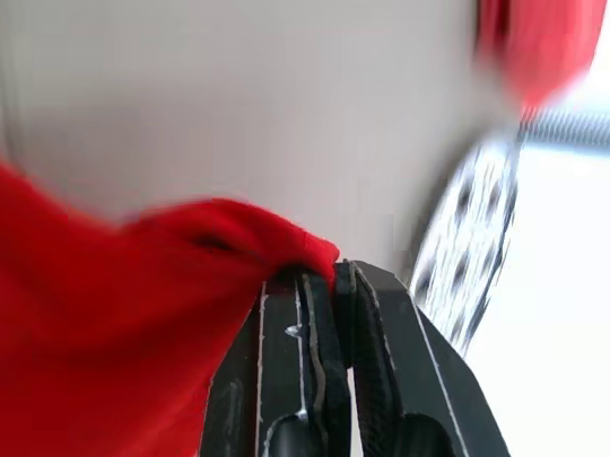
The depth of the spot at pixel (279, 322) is 3in.
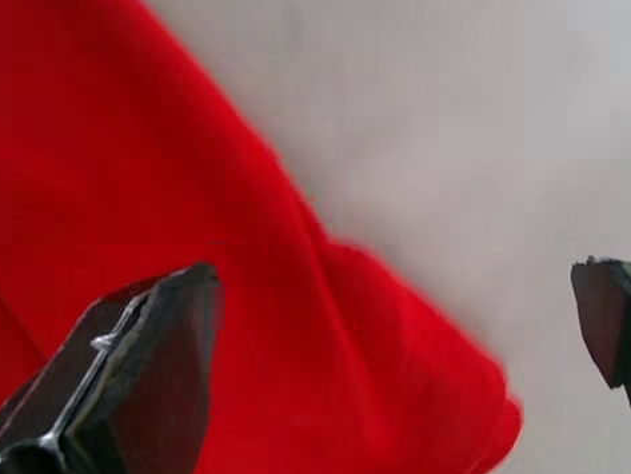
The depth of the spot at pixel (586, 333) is 4in.
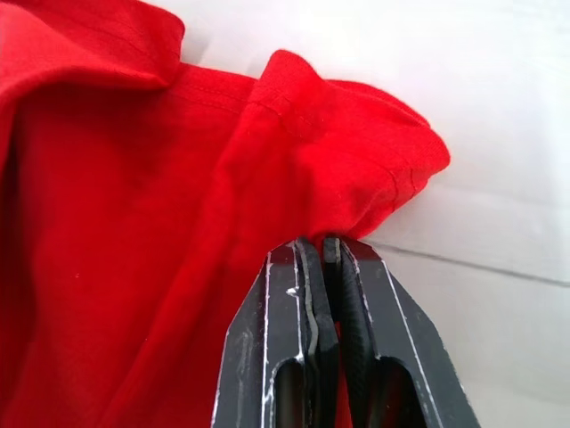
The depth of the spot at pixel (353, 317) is 3in.
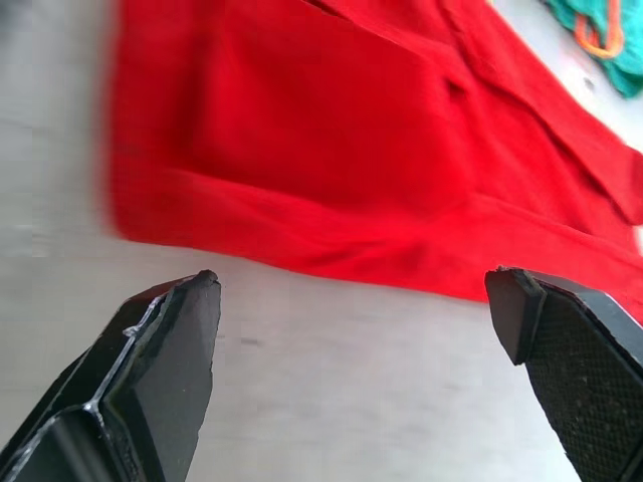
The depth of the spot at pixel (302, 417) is 5in.
